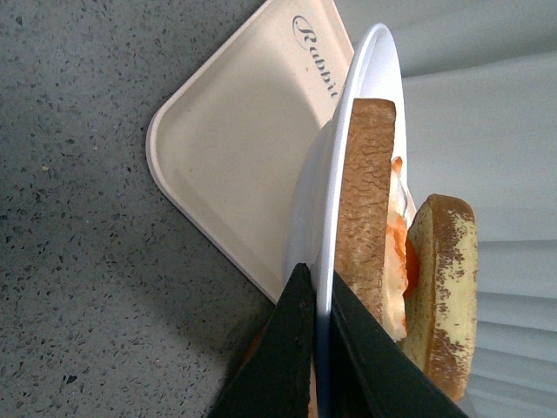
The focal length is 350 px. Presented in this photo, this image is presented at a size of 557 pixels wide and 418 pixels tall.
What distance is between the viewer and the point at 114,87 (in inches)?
6.71

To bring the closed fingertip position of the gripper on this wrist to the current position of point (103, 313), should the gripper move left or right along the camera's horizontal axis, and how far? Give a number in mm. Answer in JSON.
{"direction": "left", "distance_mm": 91}

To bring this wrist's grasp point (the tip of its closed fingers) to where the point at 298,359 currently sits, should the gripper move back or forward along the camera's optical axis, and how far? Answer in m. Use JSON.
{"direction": "back", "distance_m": 0.037}

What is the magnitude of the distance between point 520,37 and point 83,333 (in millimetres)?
387

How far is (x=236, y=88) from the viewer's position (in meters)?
0.24

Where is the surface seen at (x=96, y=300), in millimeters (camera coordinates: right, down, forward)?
(-84, 40, 159)

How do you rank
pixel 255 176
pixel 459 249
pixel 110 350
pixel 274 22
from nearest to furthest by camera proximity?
pixel 459 249 → pixel 110 350 → pixel 255 176 → pixel 274 22

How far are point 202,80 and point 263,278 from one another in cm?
13.4

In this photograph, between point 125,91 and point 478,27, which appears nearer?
point 125,91

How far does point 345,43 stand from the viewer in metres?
0.36

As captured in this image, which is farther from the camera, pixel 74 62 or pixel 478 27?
pixel 478 27

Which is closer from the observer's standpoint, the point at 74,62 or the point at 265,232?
the point at 74,62

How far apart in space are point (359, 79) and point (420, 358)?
0.10 meters

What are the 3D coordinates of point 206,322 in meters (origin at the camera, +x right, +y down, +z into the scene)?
(-0.043, 0.066, 0.210)

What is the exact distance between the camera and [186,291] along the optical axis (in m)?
0.20

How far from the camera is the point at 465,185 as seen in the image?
0.43 metres

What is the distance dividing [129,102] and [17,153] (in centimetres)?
5.9

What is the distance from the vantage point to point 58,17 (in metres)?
0.15

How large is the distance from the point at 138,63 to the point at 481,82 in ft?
1.00

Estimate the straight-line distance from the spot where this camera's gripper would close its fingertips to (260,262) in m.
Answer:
0.15

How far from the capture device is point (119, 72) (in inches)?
6.82

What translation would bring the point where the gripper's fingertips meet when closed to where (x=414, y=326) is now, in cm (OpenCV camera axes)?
(4.6, 2.4, 3.8)

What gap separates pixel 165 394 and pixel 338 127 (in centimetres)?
17.3

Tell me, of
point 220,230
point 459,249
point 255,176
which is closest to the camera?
point 459,249

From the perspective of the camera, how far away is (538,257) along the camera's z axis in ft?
1.49

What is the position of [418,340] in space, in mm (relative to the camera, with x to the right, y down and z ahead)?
(54, 49, 134)

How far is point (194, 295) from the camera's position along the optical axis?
0.20 meters
